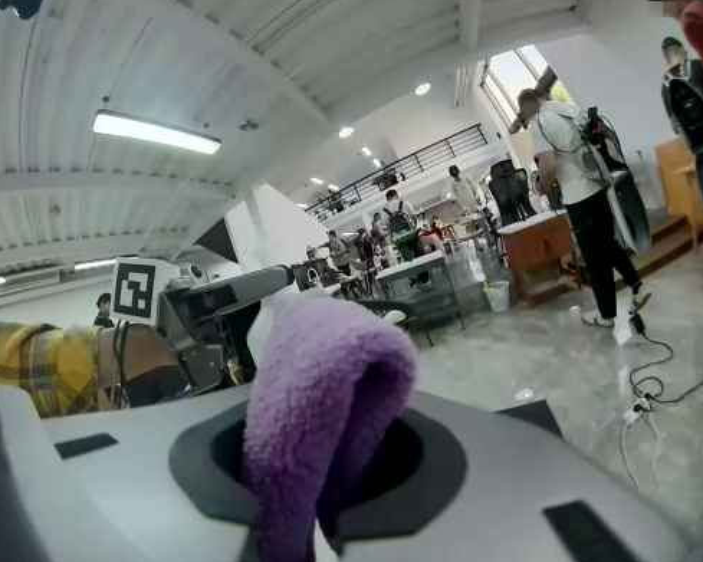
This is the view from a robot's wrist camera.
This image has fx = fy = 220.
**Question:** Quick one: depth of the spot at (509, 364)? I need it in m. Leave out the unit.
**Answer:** 1.33

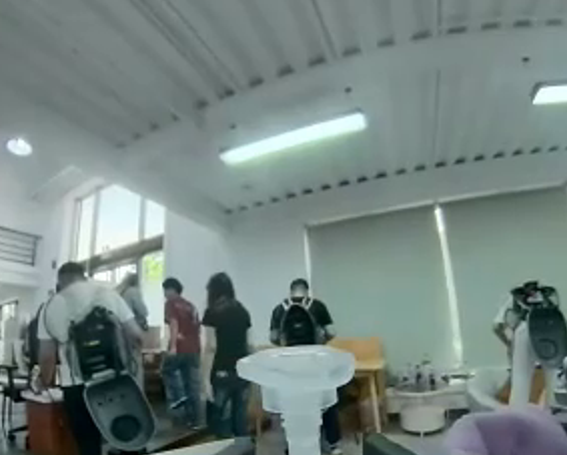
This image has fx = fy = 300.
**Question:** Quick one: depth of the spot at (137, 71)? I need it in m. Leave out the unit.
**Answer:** 2.05

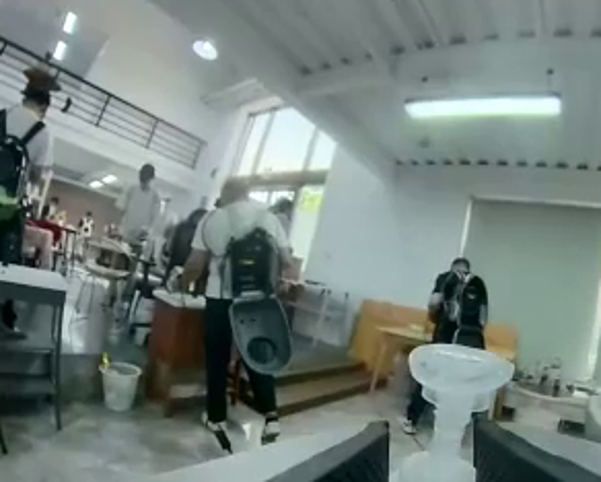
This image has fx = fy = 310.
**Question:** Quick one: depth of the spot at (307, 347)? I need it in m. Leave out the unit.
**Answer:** 3.79

